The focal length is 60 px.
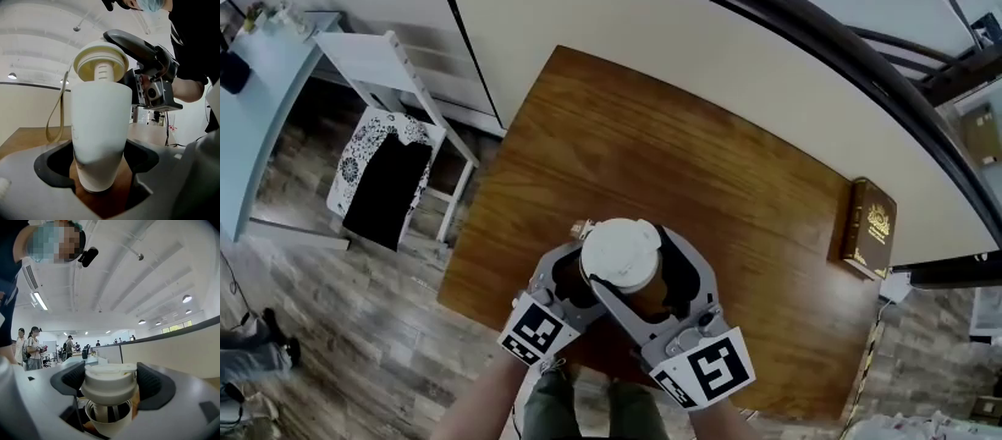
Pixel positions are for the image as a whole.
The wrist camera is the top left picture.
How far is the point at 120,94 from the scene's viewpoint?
0.055 m

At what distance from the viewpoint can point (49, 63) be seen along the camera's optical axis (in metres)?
2.288

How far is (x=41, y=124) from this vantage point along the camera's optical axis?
0.889ft

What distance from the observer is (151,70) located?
0.099 m

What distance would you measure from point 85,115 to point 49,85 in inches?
274.20

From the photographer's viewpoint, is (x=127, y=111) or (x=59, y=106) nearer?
(x=127, y=111)

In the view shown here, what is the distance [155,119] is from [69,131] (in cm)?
687.0

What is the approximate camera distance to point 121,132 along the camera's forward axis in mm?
64

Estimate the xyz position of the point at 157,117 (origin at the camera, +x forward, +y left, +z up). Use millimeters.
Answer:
(5345, -4386, -643)

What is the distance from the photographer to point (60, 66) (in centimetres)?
287.9

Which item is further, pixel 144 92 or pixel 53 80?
pixel 53 80

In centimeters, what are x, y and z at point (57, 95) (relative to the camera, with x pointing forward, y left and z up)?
(35.1, 35.3, 10.0)

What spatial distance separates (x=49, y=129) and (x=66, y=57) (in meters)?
4.215

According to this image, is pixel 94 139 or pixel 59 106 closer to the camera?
pixel 94 139

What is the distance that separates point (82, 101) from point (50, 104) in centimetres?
45.0

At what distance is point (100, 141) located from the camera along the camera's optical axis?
5.4 cm

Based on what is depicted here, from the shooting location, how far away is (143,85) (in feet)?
0.444
